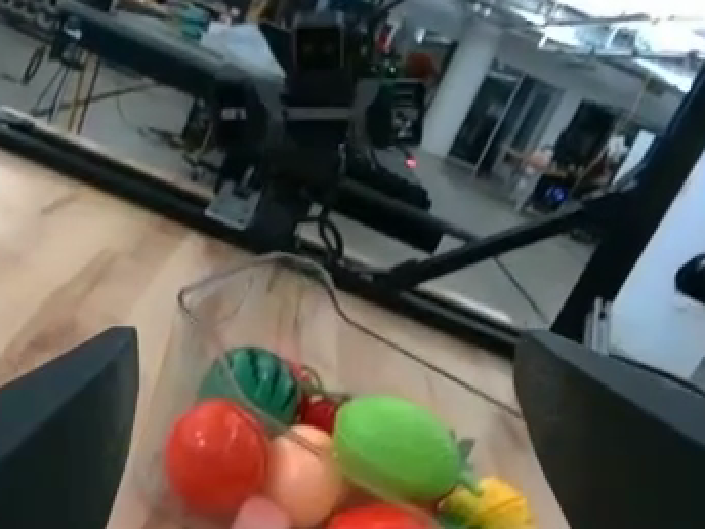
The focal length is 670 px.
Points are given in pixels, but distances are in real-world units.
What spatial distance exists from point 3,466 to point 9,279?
0.37 m

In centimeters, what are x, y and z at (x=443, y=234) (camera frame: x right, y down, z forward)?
(9.9, -3.4, 76.0)

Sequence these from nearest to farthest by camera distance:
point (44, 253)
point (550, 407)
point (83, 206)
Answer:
point (550, 407) < point (44, 253) < point (83, 206)

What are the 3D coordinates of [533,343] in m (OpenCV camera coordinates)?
(0.027, 0.012, 0.107)

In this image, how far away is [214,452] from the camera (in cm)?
28.9

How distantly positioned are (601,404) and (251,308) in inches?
16.17

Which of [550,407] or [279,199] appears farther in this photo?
[279,199]

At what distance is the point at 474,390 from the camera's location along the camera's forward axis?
52.5cm

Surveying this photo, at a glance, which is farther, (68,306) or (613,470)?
(68,306)

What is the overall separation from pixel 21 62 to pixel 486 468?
390.1 centimetres

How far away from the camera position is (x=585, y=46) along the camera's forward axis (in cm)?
440.3

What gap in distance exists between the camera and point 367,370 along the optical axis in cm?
48.1

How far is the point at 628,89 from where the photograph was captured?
4180 mm

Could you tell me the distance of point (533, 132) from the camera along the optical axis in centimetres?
429.2

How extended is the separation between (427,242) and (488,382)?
241 mm

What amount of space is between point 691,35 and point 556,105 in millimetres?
923

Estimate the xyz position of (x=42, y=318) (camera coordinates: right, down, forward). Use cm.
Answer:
(-18.1, 3.2, 36.8)

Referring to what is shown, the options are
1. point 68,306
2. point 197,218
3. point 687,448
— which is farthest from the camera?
point 197,218

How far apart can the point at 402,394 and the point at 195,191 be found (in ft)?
0.96

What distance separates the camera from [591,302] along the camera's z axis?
789mm

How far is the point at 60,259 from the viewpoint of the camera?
432mm

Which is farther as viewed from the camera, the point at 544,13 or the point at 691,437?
the point at 544,13

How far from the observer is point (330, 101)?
22.92 inches
